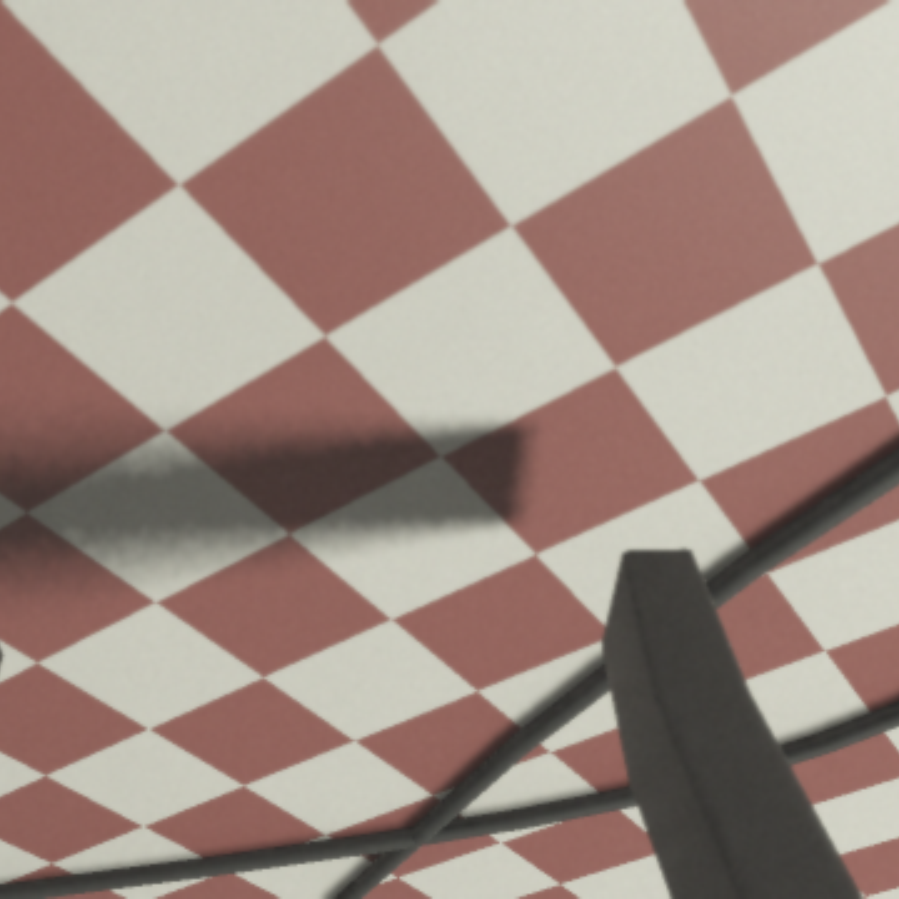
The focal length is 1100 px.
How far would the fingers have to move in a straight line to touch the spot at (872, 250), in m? 0.084
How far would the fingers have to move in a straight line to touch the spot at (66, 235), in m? 0.054
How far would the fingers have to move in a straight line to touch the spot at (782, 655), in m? 0.099
